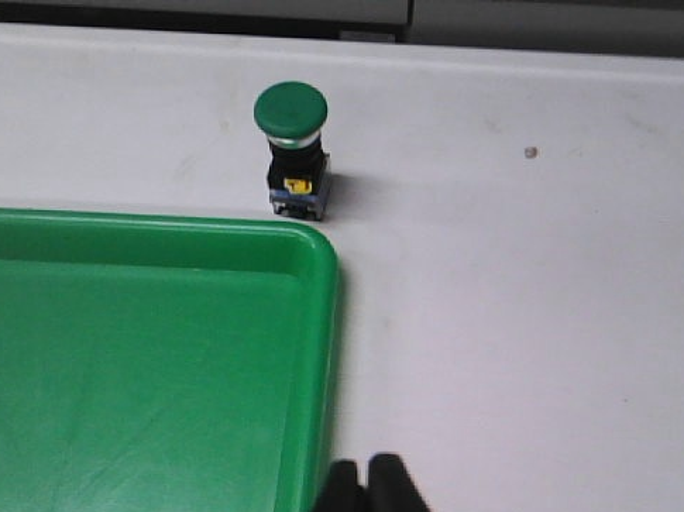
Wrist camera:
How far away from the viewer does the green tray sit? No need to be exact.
About 14 inches from the camera.

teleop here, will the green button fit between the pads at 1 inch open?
no

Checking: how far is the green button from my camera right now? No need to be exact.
It's about 14 inches away.

